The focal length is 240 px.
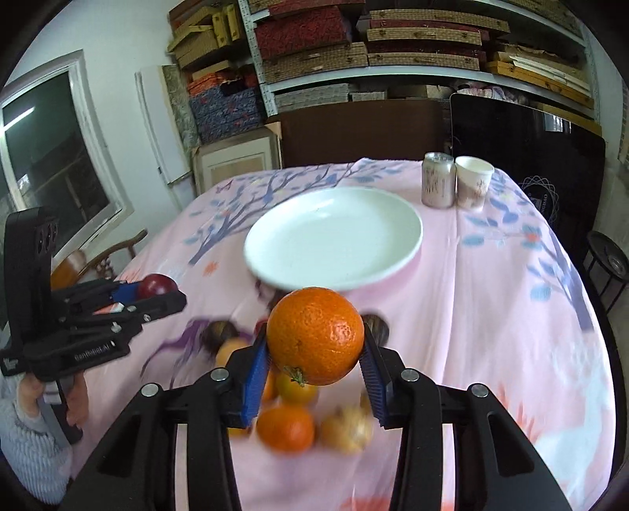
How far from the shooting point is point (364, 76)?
0.867 meters

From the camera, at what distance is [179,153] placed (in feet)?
4.213

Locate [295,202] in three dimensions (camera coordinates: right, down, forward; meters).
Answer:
(-0.039, -0.121, 0.435)

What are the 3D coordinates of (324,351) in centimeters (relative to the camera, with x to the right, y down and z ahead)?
(0.3, 3.2, 9.0)

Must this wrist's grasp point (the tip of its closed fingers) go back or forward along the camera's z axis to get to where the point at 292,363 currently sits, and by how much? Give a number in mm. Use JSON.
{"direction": "back", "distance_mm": 37}

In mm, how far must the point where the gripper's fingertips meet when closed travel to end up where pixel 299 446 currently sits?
98

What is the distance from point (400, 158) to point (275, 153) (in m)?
0.645

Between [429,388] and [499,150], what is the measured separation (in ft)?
3.894

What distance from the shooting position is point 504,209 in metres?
0.339

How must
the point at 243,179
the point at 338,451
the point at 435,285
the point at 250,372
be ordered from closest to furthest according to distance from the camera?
the point at 250,372, the point at 338,451, the point at 435,285, the point at 243,179

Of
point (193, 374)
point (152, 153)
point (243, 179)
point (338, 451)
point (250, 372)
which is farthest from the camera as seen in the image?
point (152, 153)

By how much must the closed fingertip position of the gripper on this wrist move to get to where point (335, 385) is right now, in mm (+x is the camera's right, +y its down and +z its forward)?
(17, 73, 78)

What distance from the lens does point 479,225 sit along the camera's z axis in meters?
0.327

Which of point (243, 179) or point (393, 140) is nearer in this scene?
point (243, 179)

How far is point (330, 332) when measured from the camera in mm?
92

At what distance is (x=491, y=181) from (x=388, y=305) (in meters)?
0.435

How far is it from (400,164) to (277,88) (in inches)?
36.09

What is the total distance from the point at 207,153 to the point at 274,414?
1.562m

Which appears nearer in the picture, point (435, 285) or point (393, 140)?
point (435, 285)

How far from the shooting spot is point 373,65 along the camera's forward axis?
0.807 meters

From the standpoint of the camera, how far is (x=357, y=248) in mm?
344

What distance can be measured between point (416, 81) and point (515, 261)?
3.786 ft

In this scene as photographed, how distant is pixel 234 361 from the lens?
8.4 cm

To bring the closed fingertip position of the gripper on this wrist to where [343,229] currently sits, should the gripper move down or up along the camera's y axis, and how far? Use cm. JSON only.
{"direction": "up", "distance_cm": 9.9}

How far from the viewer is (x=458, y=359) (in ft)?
0.630

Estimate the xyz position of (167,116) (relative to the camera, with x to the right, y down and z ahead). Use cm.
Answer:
(-95.0, -96.6, 109.8)
